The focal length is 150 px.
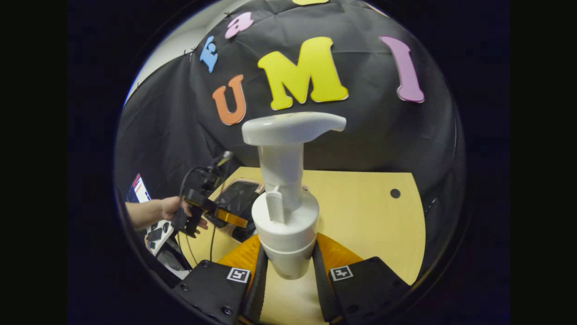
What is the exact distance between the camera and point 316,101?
1.951 feet

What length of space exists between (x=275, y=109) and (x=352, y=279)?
73.5 cm

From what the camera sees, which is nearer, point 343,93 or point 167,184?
point 343,93

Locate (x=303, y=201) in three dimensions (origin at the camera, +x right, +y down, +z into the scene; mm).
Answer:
(9, 27, 92)

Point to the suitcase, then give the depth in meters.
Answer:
(240, 195), 0.645 meters

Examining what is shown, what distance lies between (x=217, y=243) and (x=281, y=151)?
0.594m

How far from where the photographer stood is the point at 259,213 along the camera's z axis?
8.8cm

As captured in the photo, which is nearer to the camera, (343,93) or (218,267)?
(218,267)

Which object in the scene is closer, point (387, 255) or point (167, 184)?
point (387, 255)

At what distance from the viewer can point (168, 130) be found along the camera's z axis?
703 millimetres

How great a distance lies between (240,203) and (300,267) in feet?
1.772

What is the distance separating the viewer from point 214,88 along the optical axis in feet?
2.233

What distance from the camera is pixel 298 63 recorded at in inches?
20.27

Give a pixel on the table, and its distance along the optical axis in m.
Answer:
(362, 214), 0.466 m

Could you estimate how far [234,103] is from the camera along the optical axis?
2.326 ft

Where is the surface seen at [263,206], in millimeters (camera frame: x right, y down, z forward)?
(-16, 31, 92)

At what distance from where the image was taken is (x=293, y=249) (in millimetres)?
84

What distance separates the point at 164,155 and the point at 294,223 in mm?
999

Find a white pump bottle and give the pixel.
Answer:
[285,214]

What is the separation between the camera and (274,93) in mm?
639
